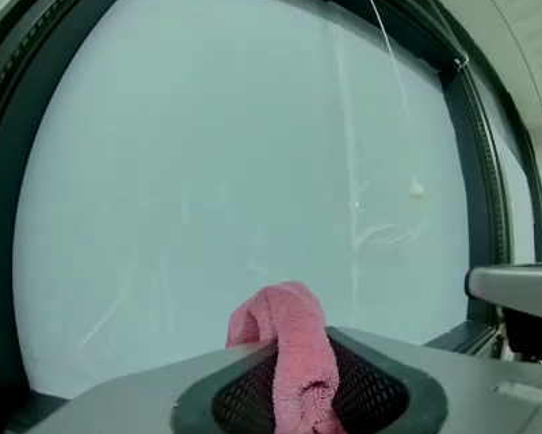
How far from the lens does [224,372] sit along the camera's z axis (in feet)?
0.206

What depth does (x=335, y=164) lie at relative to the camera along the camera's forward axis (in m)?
0.262

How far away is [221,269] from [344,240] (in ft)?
0.506

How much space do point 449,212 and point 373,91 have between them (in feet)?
0.973

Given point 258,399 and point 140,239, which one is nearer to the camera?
point 258,399

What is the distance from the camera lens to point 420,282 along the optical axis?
0.289 m

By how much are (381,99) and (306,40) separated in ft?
0.559

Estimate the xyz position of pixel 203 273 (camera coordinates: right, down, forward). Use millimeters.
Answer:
(-67, 55, 195)

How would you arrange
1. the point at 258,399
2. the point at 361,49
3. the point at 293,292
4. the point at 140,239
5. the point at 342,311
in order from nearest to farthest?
the point at 258,399
the point at 293,292
the point at 140,239
the point at 342,311
the point at 361,49

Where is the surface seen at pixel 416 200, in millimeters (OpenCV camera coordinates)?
(256, -32, 309)

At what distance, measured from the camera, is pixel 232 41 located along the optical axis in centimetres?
24.0

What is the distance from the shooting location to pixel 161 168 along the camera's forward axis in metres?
0.196

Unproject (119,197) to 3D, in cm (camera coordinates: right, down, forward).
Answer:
(-14.9, -2.0, 18.0)

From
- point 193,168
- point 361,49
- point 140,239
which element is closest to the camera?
point 140,239

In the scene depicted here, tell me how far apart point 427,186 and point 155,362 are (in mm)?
492

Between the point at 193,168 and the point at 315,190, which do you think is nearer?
the point at 193,168

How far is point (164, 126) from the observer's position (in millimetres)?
201

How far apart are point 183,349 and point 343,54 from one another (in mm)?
498

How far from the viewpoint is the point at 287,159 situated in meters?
0.240

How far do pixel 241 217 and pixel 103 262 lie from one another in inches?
5.70

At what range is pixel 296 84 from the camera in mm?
261

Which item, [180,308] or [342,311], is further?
[342,311]

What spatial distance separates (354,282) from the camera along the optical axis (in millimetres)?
246
